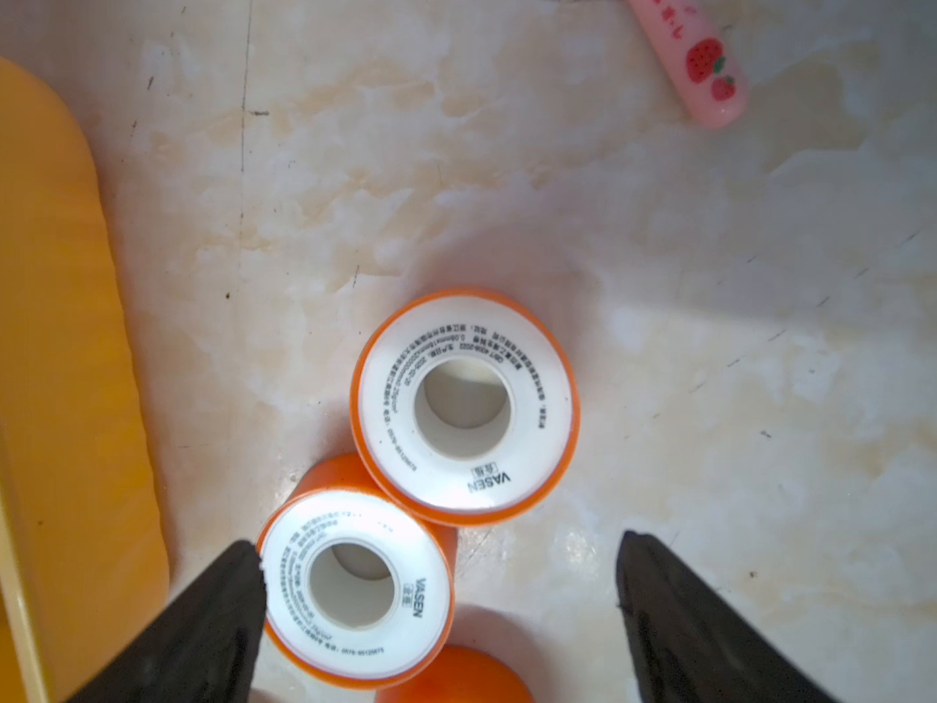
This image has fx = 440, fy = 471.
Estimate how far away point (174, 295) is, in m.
0.171
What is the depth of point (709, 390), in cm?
15.4
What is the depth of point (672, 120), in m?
0.144
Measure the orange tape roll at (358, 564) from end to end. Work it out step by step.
True size ≈ 7.2 cm
Endpoints: (271, 517), (440, 648)
Size in pixels = √((440 − 271)² + (648 − 517)²) = 214 px
